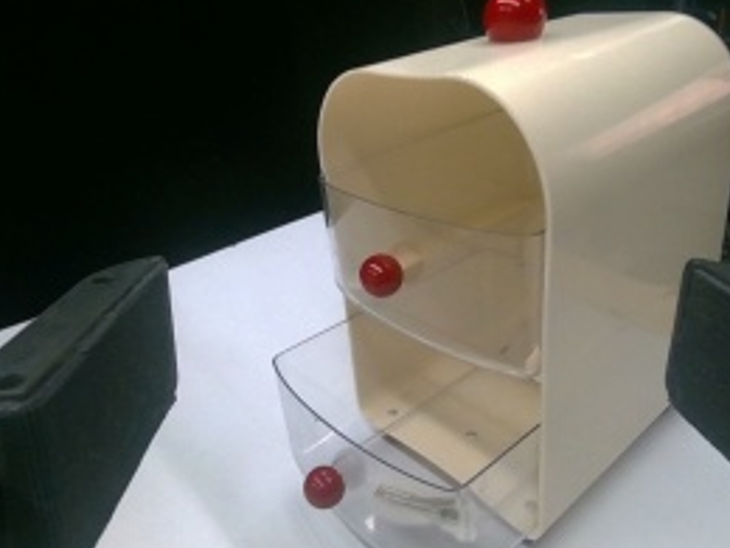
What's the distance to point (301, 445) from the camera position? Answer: 29.2 cm.
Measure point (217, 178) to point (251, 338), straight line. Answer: 91.2 cm.
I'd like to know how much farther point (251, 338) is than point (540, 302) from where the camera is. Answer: 26.3 cm.
